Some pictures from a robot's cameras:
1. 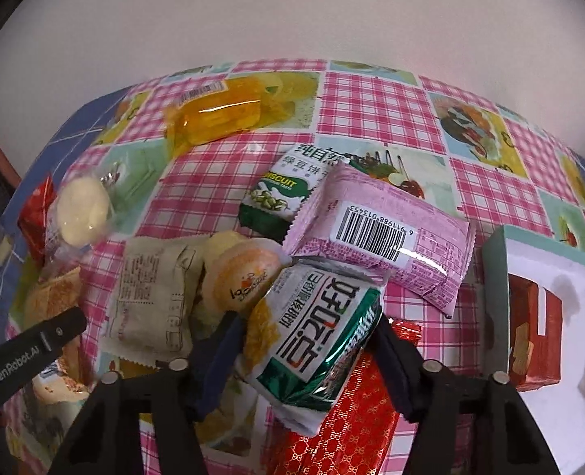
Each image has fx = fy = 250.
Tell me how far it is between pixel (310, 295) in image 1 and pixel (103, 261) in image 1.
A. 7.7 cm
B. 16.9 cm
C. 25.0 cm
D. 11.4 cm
B

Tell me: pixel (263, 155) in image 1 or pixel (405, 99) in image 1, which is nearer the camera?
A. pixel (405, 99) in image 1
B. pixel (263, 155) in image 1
B

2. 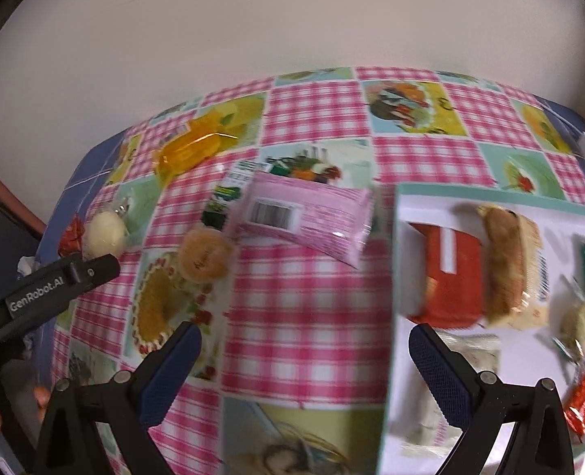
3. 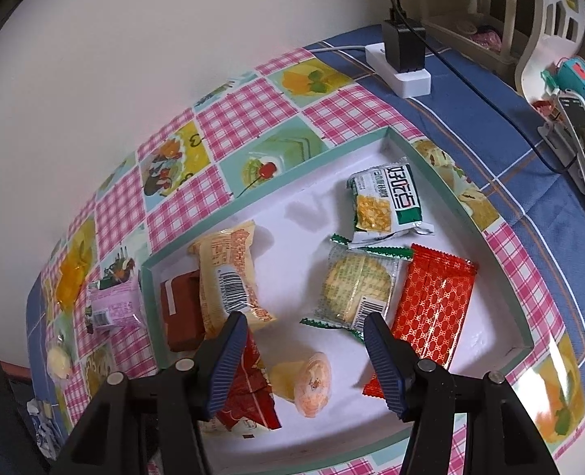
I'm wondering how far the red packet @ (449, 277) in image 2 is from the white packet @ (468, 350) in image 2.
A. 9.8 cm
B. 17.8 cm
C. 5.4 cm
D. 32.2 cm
C

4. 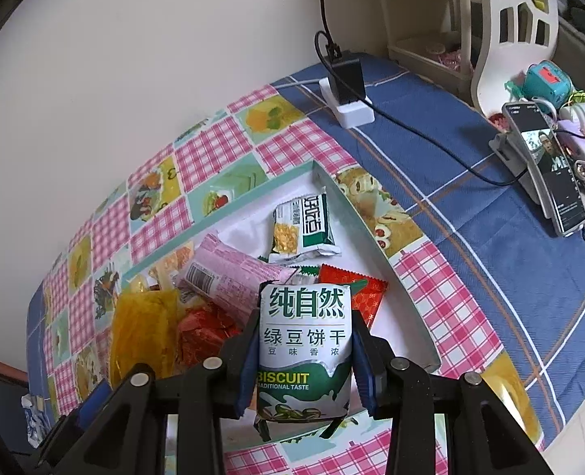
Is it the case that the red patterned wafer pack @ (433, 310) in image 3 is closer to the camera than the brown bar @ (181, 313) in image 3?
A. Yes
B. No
A

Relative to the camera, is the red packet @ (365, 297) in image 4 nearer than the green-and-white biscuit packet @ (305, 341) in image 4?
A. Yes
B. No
B

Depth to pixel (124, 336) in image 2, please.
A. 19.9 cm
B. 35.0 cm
A

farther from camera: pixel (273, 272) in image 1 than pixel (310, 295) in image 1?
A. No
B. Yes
B

